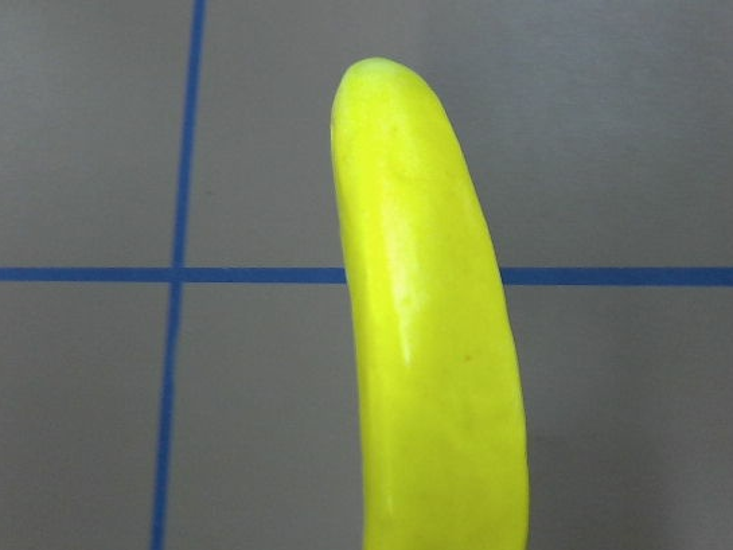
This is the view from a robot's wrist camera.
which of the point at (373, 347) and the point at (240, 385) does the camera see from farther away
point at (240, 385)
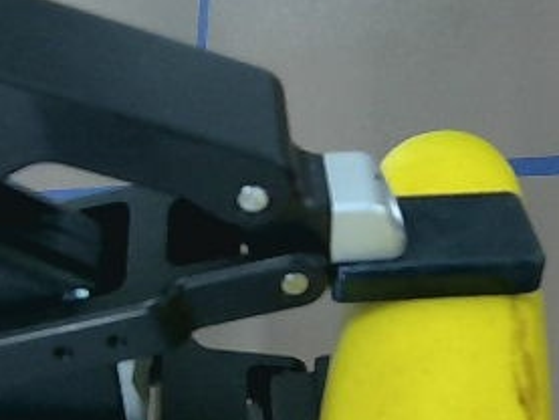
which of the point at (305, 101) and the point at (386, 188) does the camera see from farther away
point at (305, 101)
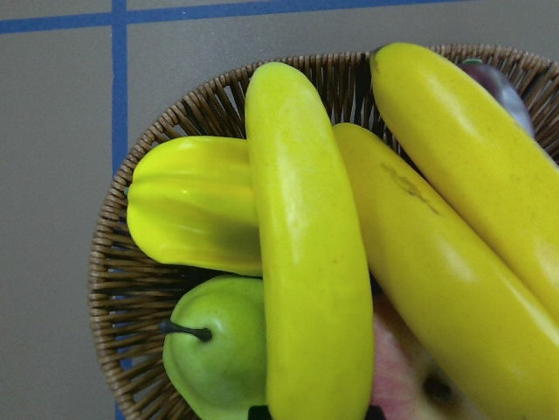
which of the point at (336, 356) and the point at (486, 219) does the camera see from farther away
point at (486, 219)
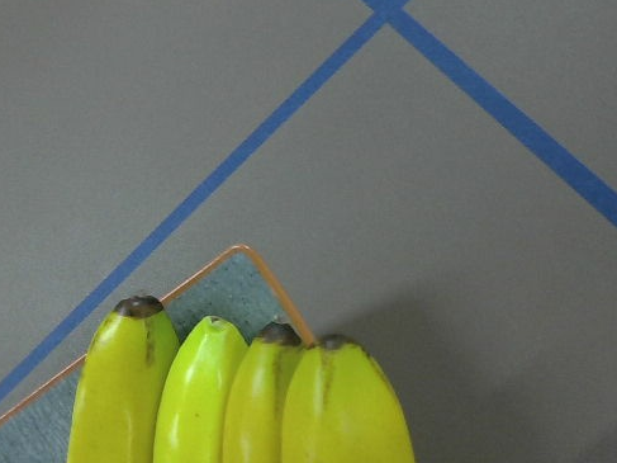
which of the point at (185, 141) and the point at (203, 331) does the camera see from farther away
point at (185, 141)
